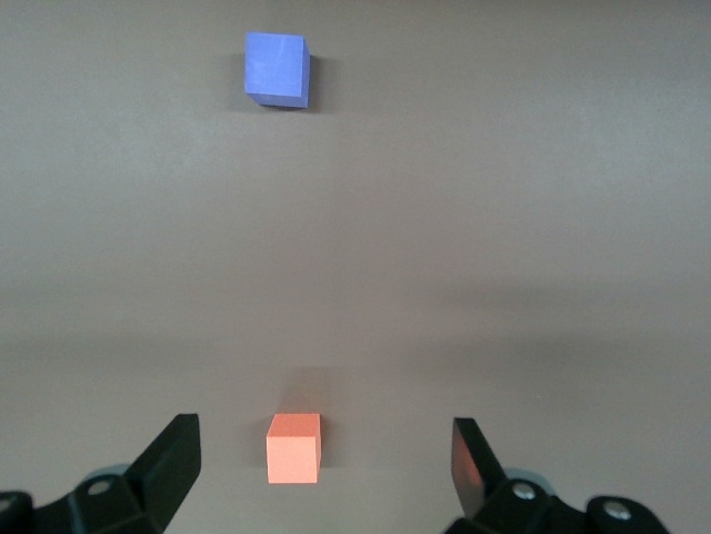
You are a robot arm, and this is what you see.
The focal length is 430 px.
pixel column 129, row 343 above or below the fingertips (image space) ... above
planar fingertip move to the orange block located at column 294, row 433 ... 65 mm to the left, 186 mm down
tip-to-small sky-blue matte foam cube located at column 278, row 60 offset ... 70 mm to the left, 242 mm up, 312 mm forward
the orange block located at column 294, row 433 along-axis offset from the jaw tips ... 350 mm
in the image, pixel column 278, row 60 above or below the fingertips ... above
